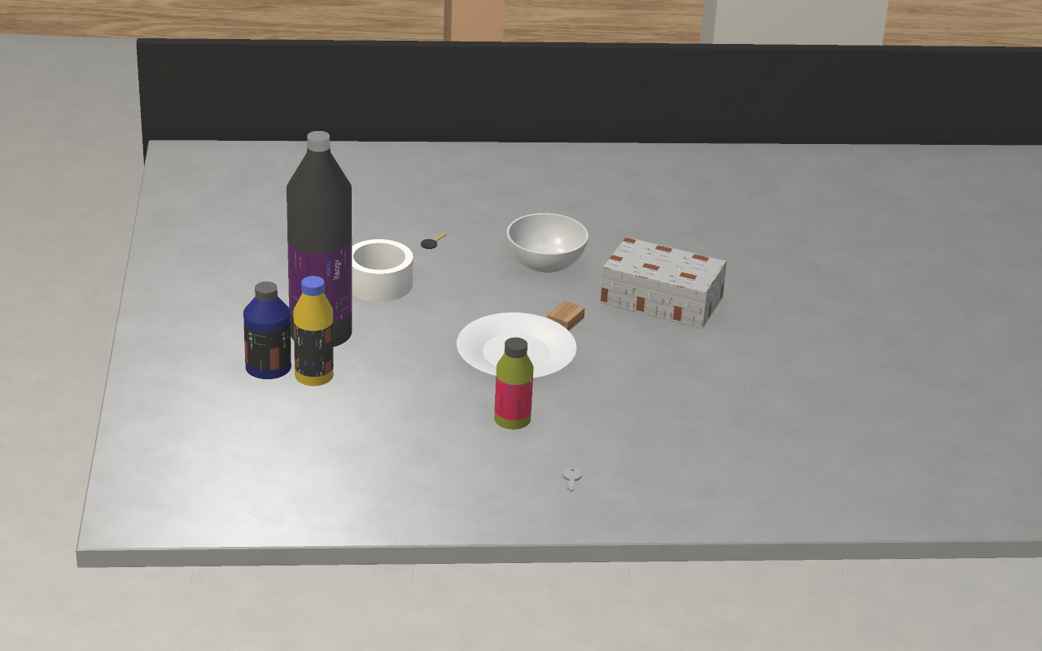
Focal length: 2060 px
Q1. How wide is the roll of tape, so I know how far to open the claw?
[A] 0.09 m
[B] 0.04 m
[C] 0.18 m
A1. [A]

